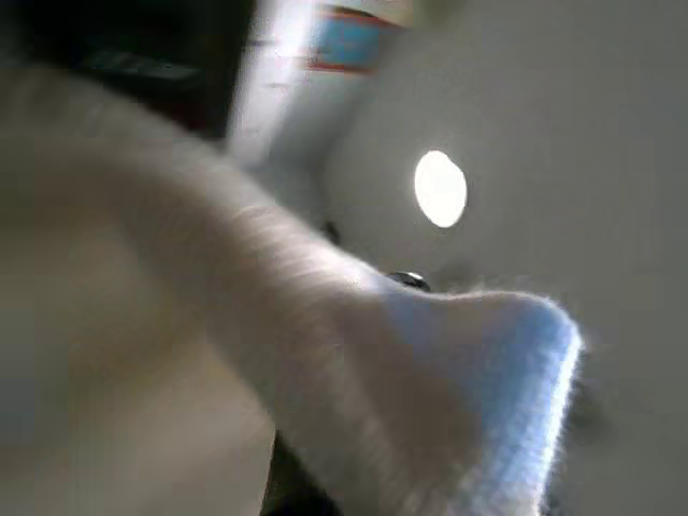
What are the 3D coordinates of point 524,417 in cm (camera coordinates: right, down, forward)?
(3.7, 3.3, 8.7)

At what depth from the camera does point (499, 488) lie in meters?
0.092

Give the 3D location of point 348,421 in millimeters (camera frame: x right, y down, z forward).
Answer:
(1, 41, 105)

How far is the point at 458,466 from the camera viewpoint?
0.310 feet

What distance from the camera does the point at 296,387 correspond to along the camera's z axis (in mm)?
123

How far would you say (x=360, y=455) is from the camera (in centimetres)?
10.2

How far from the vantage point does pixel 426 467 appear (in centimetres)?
9.5

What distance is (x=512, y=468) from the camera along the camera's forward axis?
93 mm

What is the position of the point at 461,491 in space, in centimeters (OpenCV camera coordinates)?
(2.5, 5.1, 9.1)

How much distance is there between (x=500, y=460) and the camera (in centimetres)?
9.3

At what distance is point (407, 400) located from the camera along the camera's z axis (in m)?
0.108

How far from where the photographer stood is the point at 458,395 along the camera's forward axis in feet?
0.337
